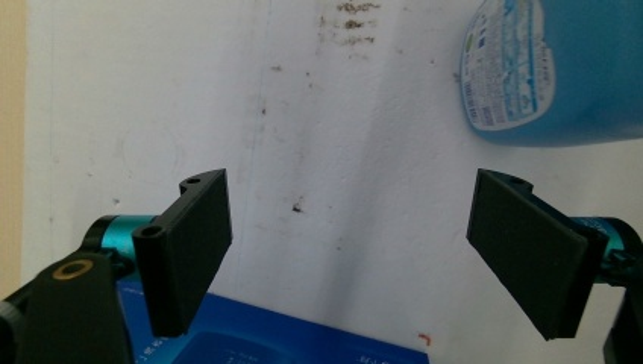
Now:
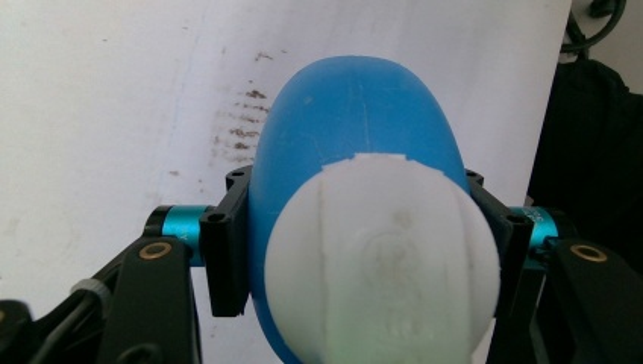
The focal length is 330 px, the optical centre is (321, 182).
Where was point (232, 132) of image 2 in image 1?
[341, 8]
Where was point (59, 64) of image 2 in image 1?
out of view
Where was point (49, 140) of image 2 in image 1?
[137, 48]
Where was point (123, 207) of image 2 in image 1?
[225, 114]
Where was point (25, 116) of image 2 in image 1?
[109, 24]
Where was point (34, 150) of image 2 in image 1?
[124, 63]
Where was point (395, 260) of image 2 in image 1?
moved
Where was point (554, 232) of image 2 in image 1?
on the gripper
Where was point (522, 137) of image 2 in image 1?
out of view
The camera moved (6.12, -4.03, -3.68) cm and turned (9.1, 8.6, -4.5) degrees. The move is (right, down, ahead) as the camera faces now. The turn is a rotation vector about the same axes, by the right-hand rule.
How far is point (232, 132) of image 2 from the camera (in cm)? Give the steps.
In image 1: (341, 8)
Lens distortion: small
Without the rotation = (341, 8) rotated by (-9.1, -8.6, 4.5) degrees = (302, 70)
Shift in x = 302 − 232 = 70 px
Pixels from centre = 302 − 321 = -19 px
Depth = (focal length × move right − pixels from centre × move ahead) / shift = (330 × 6.12 − (-19) × (-3.68)) / 70 = (2019.6 − 69.92) / 70 = 1949.68 / 70 = 27.9 cm
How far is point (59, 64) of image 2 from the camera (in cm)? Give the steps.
In image 1: out of view, so can't triangulate
Depth by eye ≈ 28.4 cm
